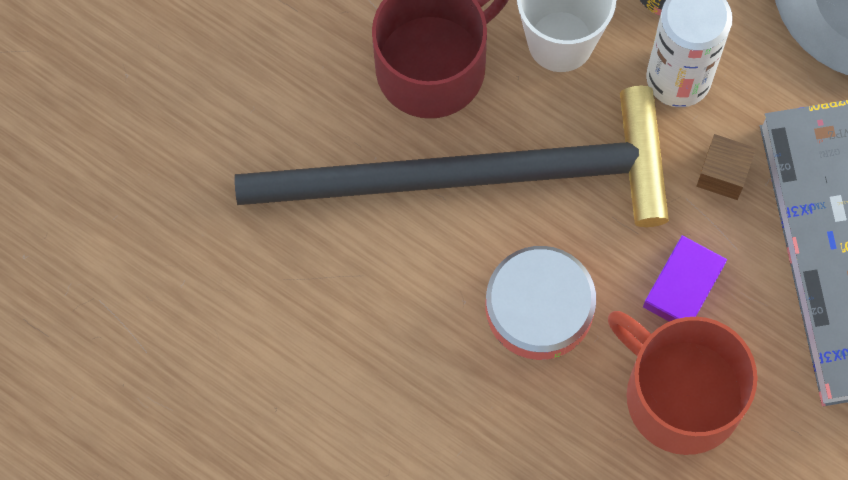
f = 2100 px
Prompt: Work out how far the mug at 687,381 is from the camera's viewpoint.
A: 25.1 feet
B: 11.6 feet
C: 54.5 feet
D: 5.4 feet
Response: D

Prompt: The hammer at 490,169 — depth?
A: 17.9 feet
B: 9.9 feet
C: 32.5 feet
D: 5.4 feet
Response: D

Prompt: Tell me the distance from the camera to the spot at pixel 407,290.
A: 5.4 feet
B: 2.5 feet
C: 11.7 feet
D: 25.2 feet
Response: A

